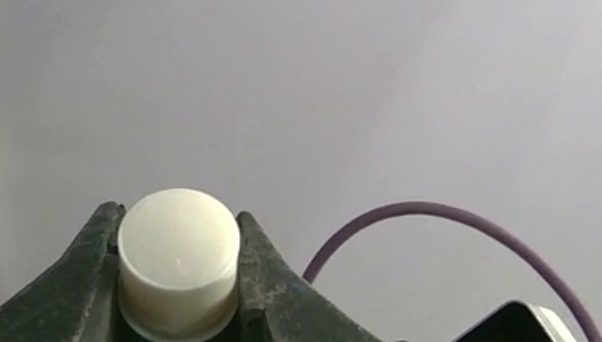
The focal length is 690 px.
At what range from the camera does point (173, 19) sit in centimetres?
79.5

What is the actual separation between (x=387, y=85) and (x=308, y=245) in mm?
200

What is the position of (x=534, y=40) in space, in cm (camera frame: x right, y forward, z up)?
(23.9, 75.9, 13.7)

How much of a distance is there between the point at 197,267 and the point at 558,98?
718 millimetres

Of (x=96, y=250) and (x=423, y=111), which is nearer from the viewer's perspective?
(x=96, y=250)

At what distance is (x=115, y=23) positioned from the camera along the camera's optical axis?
0.80 m

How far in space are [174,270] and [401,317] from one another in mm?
718

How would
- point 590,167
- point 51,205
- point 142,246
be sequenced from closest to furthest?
point 142,246 < point 590,167 < point 51,205

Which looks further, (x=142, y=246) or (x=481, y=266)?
(x=481, y=266)

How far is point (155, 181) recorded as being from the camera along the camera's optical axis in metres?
0.82

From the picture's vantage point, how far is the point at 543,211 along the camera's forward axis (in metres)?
0.78

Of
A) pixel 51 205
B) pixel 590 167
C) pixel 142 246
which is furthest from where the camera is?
pixel 51 205

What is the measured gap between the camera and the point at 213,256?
109 millimetres

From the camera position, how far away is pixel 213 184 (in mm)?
809

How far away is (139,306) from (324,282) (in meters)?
0.70

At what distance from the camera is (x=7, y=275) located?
0.84 meters

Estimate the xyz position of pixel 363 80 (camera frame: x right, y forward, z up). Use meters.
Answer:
(0.066, 0.780, 0.100)

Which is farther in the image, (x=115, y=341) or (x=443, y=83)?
(x=443, y=83)

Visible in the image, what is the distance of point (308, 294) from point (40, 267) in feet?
2.68

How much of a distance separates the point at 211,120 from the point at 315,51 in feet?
0.47

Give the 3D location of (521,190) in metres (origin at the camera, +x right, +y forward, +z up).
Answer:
(0.229, 0.777, -0.020)

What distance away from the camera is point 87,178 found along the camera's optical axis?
2.700ft

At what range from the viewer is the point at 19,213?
83.3cm
